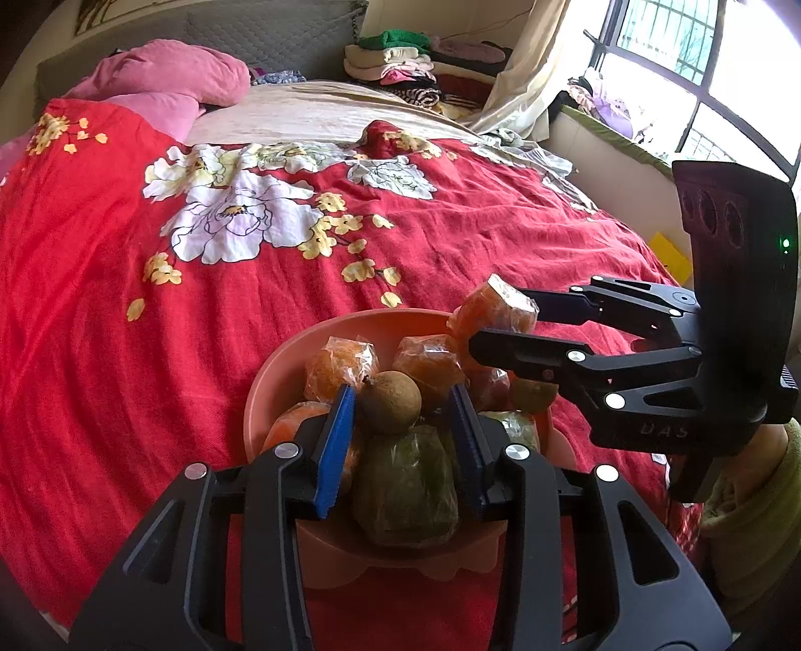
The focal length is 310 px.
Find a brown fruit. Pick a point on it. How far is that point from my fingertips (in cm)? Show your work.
Where the fingertips would meet: at (399, 400), depth ≈ 13.1 cm
Brown fruit: at (390, 401), depth ≈ 12.0 cm
Forward = object depth - fingertip depth = 12.0 - 13.1 = -1.1 cm
Right of the fingertips ≈ -0.4 cm
Down from the fingertips ≈ -0.2 cm
Total distance = sqrt(forward^2 + right^2 + down^2) = sqrt((-1.1)^2 + (-0.4)^2 + (-0.2)^2) = 1.2 cm
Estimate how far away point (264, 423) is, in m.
0.123
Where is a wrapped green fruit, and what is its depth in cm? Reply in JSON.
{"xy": [405, 491], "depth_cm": 9.9}
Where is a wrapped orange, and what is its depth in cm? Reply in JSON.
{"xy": [493, 306], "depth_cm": 14.7}
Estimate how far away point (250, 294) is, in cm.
17.7
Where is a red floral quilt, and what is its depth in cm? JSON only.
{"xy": [250, 301], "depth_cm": 17.3}
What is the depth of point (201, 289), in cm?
16.6
